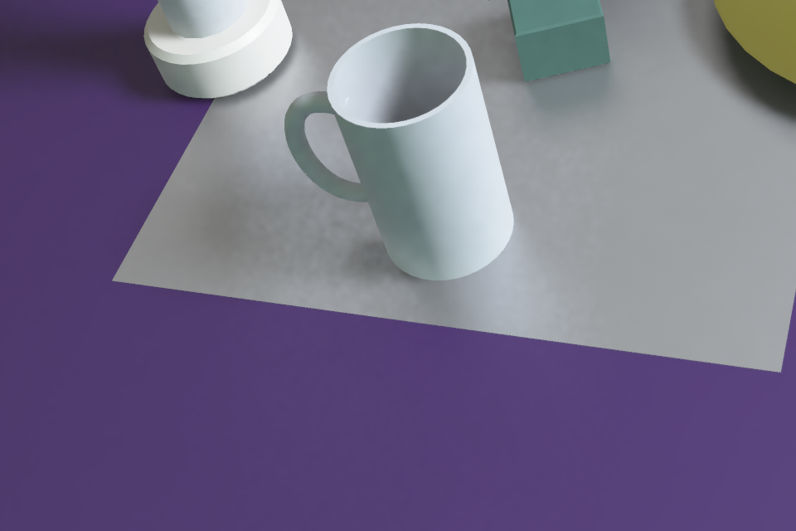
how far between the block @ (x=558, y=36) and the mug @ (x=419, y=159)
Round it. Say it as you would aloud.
Sixteen centimetres.
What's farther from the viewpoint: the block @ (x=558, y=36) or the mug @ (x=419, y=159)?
The block.
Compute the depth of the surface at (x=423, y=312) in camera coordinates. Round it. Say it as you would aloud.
Sixty-one centimetres.
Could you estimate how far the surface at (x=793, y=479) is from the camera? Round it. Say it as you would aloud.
Fifty-one centimetres.
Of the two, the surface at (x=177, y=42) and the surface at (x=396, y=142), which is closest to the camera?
The surface at (x=396, y=142).
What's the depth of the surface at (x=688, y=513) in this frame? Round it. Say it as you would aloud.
Fifty-one centimetres.
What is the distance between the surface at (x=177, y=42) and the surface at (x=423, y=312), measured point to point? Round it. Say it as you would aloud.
Twenty-four centimetres.
